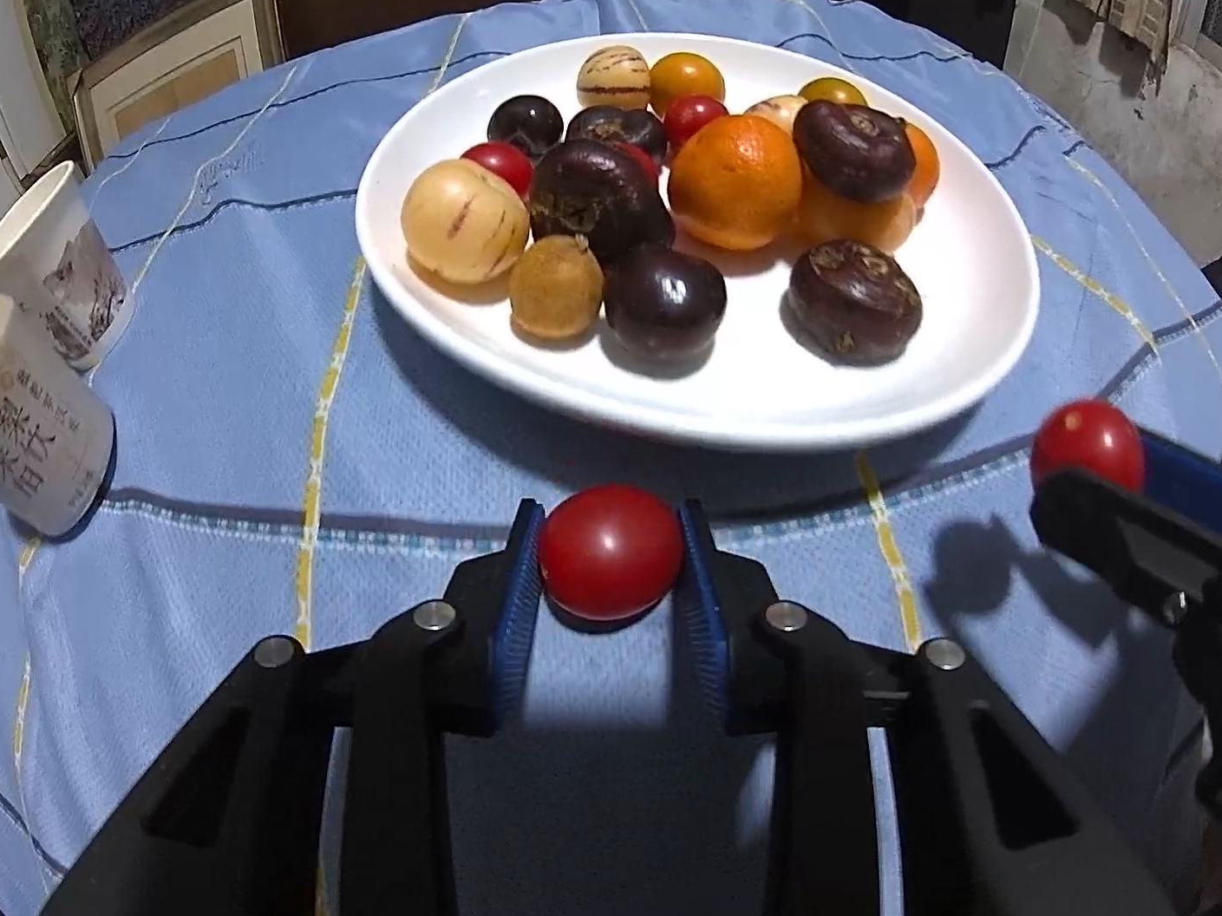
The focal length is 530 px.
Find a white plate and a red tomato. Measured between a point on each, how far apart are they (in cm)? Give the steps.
White plate: pixel (767, 395), depth ≈ 14.3 cm
Red tomato: pixel (608, 543), depth ≈ 10.0 cm
Gap across the image ≈ 5.2 cm
Depth gap = 14.3 − 10.0 = 4.3 cm
Distance = √(gap across the image² + depth gap²) = √(5.2² + 4.3²) = 6.7 cm
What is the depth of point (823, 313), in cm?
14.2
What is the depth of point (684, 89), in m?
0.208
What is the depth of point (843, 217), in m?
0.154
